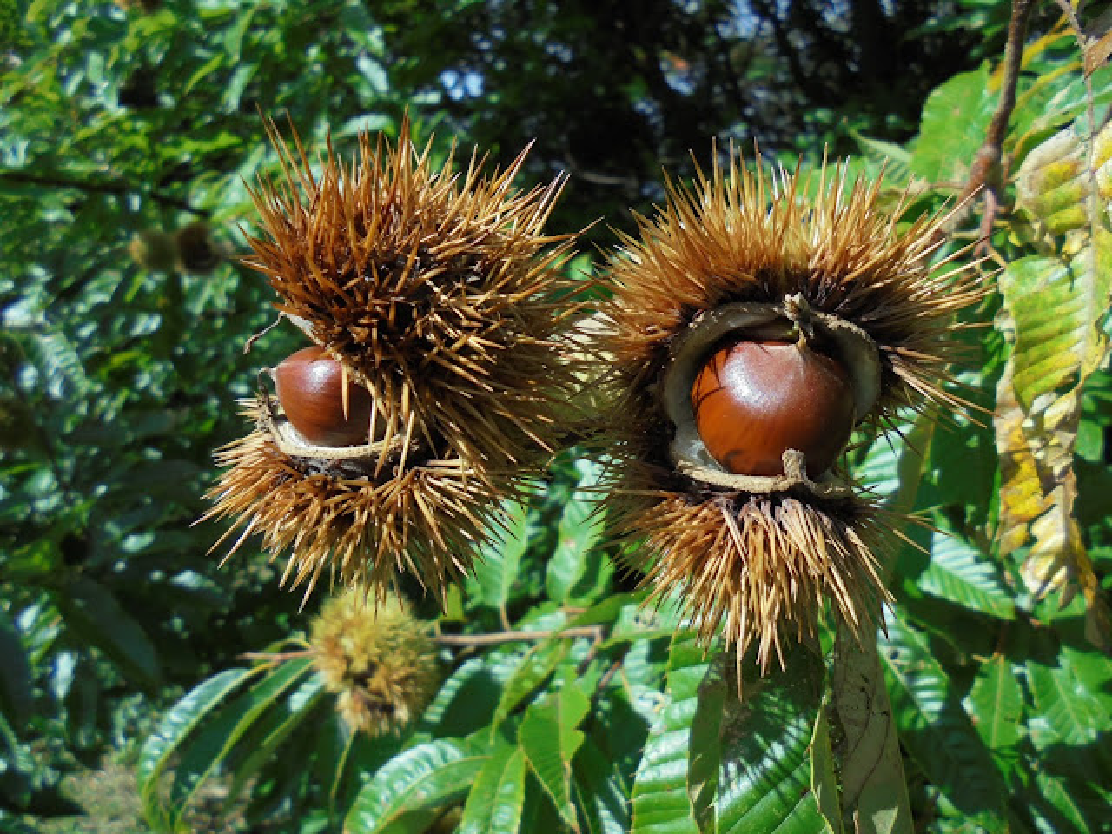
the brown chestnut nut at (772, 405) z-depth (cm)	17.4
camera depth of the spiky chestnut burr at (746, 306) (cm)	18.3
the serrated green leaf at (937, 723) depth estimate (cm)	22.9
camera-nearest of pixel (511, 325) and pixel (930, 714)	pixel (511, 325)
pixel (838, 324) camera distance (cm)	17.9
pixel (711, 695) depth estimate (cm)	19.6
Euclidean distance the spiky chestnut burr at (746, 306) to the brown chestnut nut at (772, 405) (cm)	1.9
